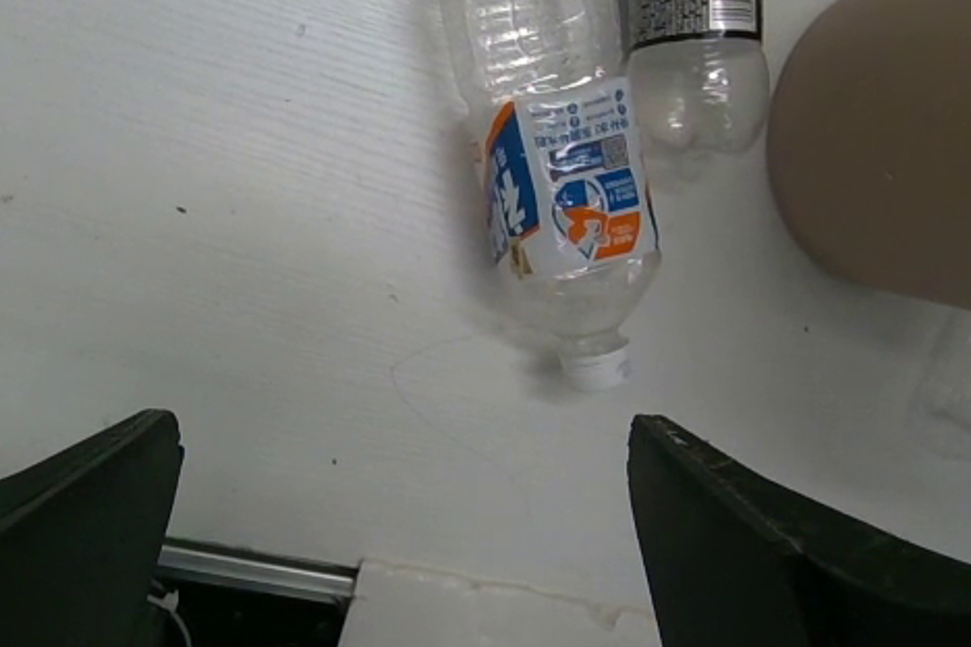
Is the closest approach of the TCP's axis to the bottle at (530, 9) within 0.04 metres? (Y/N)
N
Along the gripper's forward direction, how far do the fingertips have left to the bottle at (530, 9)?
That'd be 0.219 metres.
